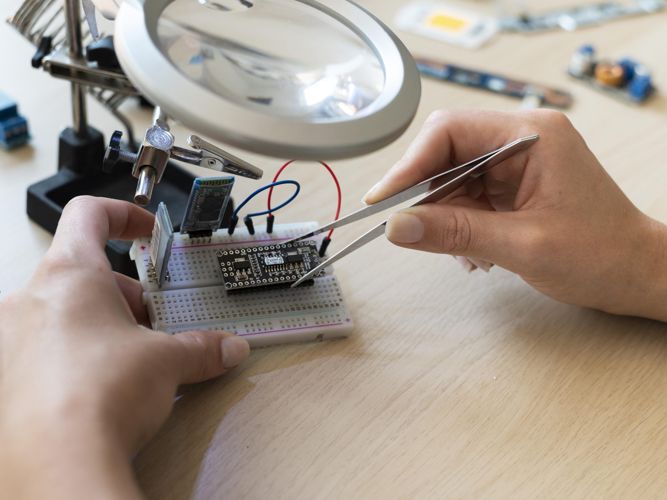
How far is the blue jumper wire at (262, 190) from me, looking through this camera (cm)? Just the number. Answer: 41.6
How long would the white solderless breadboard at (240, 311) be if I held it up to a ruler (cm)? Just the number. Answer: 9.0
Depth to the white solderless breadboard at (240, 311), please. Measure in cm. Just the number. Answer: 37.3
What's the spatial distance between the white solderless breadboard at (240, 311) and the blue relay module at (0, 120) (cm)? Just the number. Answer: 16.6
